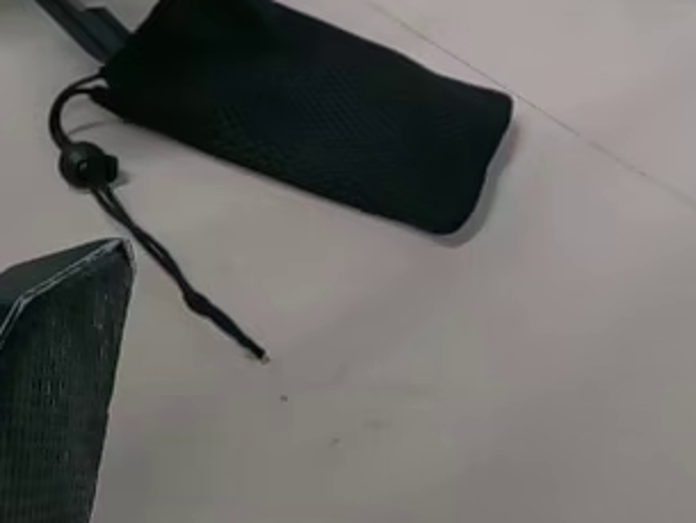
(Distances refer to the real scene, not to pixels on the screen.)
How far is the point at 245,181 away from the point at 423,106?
0.086m

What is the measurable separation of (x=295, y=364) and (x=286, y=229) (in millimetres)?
60

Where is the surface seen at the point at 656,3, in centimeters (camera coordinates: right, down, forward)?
(18.1, -15.2, 51.1)

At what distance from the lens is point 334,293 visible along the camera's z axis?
0.960 feet

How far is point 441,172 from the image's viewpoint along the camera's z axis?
34.0cm

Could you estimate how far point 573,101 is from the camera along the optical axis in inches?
16.15

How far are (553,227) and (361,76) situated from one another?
0.337 ft

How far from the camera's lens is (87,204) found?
305 mm

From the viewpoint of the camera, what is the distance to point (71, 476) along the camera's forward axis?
0.084 metres

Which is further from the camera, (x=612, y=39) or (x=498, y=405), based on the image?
(x=612, y=39)

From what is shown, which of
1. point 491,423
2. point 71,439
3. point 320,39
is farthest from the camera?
point 320,39

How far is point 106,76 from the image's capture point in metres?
0.339

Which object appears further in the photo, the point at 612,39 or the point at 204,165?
the point at 612,39

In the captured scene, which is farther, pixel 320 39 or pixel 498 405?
pixel 320 39

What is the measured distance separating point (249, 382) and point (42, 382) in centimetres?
18.5

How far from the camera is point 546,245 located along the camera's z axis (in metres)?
0.329

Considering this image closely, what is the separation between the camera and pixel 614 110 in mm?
411

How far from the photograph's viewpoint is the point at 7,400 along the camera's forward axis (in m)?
0.071

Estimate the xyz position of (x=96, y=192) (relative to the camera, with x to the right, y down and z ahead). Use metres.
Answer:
(-0.087, -0.024, 0.309)

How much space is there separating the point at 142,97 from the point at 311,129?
0.215 feet

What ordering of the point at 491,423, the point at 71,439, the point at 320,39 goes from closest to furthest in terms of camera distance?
1. the point at 71,439
2. the point at 491,423
3. the point at 320,39

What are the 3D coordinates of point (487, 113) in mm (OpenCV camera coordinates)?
(59, -63, 371)

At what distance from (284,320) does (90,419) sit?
7.50 inches
